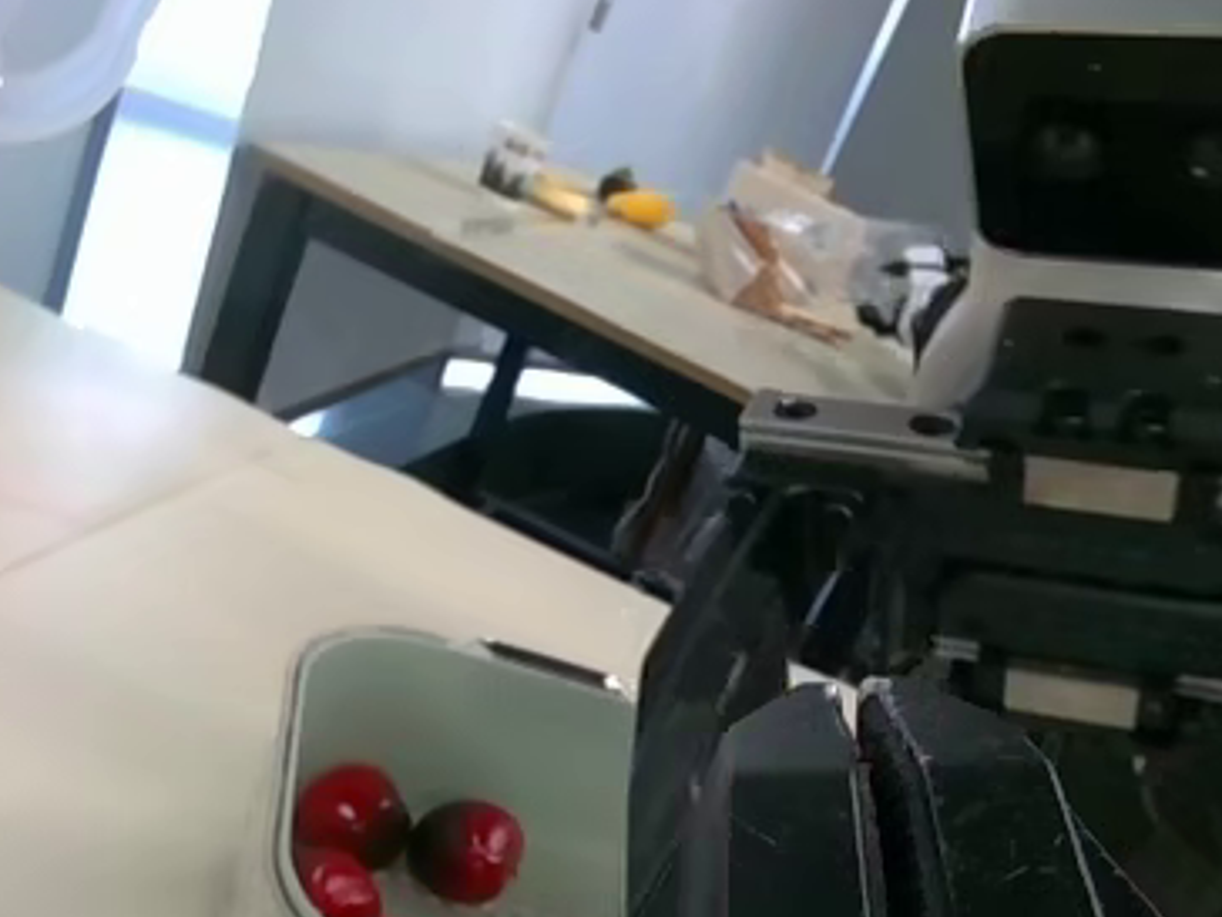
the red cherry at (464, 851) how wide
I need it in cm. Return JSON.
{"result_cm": 3.1}

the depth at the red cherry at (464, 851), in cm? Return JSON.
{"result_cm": 36.9}

